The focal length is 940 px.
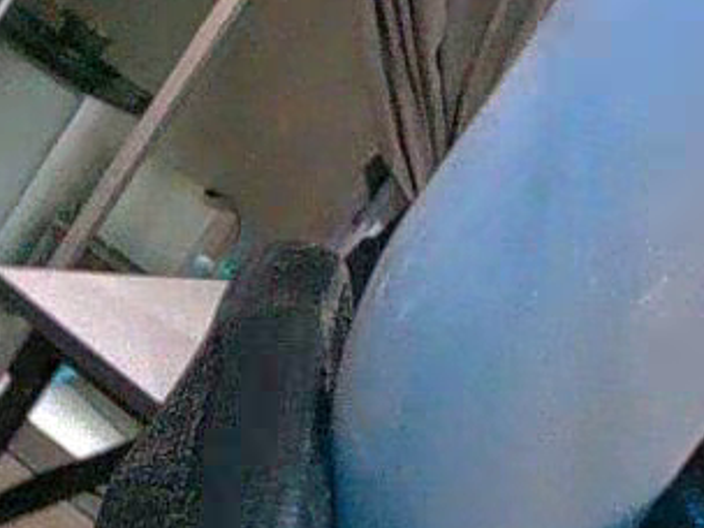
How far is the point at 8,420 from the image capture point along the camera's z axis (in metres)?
0.83

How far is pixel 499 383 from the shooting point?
0.200 feet

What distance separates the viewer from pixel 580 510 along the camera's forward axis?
6.2 cm

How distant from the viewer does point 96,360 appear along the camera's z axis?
78.4 cm

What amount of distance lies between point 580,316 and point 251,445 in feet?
0.07

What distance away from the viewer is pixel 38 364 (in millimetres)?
830

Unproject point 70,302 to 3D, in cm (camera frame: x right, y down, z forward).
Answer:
(-25.3, 3.3, 85.0)

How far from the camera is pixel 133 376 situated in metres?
0.78

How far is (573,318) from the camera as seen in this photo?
0.193 ft

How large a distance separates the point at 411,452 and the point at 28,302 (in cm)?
79.3

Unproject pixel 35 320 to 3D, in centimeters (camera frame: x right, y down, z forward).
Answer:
(-27.1, 4.8, 81.1)

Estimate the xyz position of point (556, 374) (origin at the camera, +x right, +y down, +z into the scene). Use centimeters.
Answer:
(1.3, 0.7, 6.0)

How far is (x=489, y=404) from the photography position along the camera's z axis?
2.41 inches

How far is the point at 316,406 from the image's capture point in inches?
2.53
